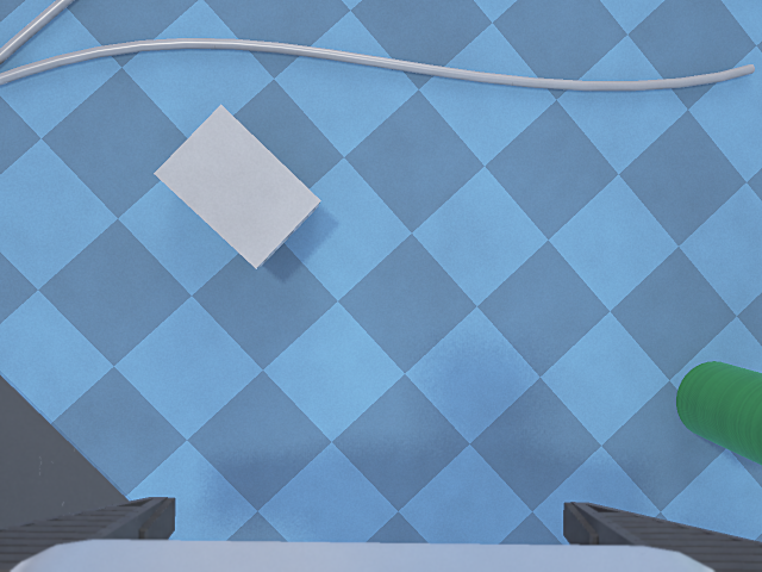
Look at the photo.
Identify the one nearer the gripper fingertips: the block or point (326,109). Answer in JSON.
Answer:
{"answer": "block"}
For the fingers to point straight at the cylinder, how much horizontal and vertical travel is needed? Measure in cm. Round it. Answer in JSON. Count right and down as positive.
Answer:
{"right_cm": 14, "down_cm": 0}
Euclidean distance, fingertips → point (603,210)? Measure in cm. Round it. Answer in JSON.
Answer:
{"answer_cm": 19}
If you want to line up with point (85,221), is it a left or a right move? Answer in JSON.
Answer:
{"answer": "left"}
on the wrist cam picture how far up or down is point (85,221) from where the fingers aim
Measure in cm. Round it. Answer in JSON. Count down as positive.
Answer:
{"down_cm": -8}
